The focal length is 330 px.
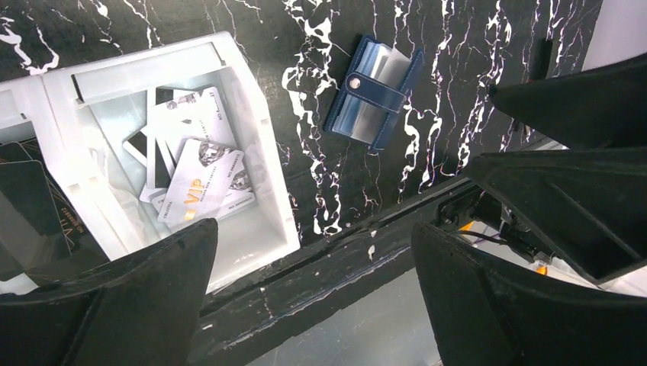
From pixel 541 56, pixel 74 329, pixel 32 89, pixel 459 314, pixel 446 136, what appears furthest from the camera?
pixel 541 56

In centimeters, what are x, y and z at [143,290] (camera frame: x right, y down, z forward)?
(-4.6, 2.8, 8.7)

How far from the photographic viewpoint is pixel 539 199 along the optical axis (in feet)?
0.526

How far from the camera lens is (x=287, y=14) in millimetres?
283

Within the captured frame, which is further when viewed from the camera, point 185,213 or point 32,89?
point 185,213

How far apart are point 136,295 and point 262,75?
247 mm

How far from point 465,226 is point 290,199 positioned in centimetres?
36.0

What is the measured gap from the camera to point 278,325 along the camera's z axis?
0.448 m

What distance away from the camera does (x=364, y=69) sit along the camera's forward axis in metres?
0.333

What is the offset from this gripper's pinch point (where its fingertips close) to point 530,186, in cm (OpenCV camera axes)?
(10.6, -1.8, 1.0)

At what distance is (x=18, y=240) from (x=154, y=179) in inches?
4.04

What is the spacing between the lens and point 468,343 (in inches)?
3.69

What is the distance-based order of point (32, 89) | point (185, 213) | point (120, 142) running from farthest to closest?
point (185, 213) → point (120, 142) → point (32, 89)

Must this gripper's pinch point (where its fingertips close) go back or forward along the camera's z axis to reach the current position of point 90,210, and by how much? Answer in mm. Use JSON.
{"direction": "forward", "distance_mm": 48}

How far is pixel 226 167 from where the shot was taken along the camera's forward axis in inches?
11.86

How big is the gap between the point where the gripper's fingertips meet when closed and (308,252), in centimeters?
28.3

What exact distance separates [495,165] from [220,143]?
0.219 meters

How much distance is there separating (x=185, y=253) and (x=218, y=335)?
0.347m

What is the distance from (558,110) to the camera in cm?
21.6

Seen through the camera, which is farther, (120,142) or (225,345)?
(225,345)

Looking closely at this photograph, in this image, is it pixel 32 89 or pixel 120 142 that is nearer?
pixel 32 89

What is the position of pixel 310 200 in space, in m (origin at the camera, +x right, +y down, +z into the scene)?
(-0.008, 0.016, 0.384)

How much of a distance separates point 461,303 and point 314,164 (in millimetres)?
278

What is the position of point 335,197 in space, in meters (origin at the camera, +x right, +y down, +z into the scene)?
(0.022, 0.014, 0.402)

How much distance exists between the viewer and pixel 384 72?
350 millimetres

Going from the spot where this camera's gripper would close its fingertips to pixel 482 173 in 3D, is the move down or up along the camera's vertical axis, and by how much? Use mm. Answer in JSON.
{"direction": "up", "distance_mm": 24}

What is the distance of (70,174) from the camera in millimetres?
184
